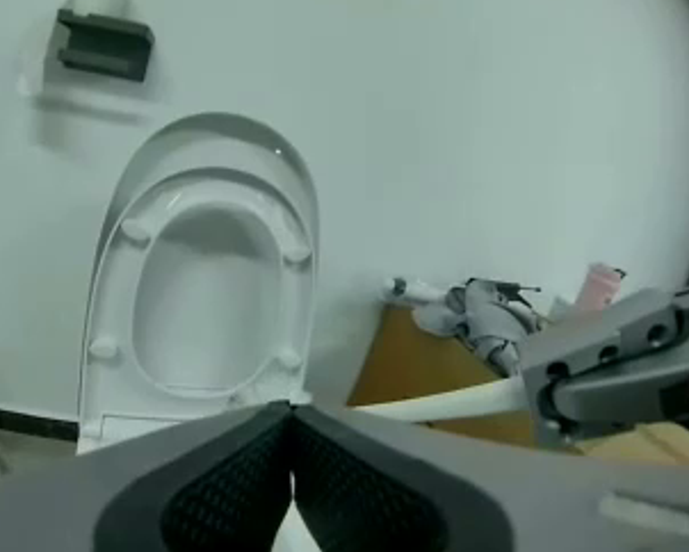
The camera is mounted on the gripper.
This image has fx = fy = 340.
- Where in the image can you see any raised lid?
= column 206, row 283
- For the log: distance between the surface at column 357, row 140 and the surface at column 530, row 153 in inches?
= 23.3
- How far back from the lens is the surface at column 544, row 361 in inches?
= 7.6
